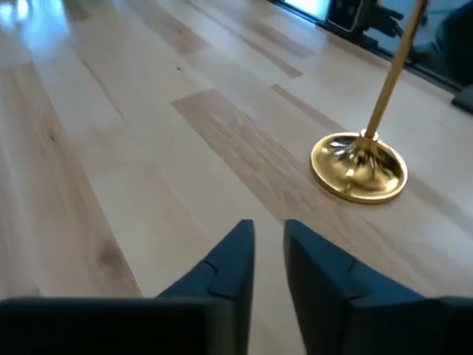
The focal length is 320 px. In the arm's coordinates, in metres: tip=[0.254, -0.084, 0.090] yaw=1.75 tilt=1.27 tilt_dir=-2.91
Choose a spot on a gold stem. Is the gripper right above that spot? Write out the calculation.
Gold stem: pixel (395, 67)
Going straight down, the gripper lands at: (287, 345)
Error right in the picture: about 0.074 m
Error up in the picture: about 0.093 m
Picture right, in the arm's axes = (cos(yaw), sin(yaw)) = (cos(1.75), sin(1.75)) = (-0.178, 0.984)
Picture up, in the arm's axes = (-sin(yaw), cos(yaw)) = (-0.984, -0.178)
Move = error right * picture right + error up * picture up = 0.074 * (-0.178, 0.984) + 0.093 * (-0.984, -0.178) = (-0.105, 0.056) m
New position = tip + move = (0.254, -0.084) + (-0.105, 0.056) = (0.149, -0.028) m
Distance to move = sqrt((-0.105)^2 + 0.056^2) = 0.119 m
Lined up (within 0.02 m)? 0.119 >= 0.02, so no
